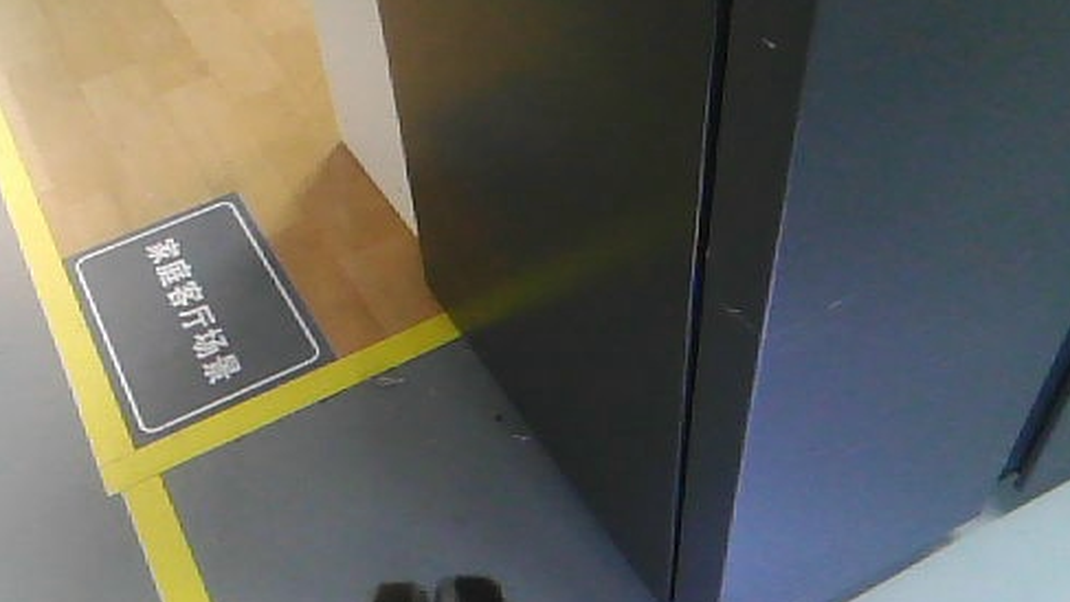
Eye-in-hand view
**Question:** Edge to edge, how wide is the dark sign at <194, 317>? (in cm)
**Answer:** Somewhere near 27.5 cm.

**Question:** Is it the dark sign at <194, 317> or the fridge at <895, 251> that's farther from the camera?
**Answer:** It's the dark sign.

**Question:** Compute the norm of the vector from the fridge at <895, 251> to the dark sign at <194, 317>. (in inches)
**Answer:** 40.2 in or so.

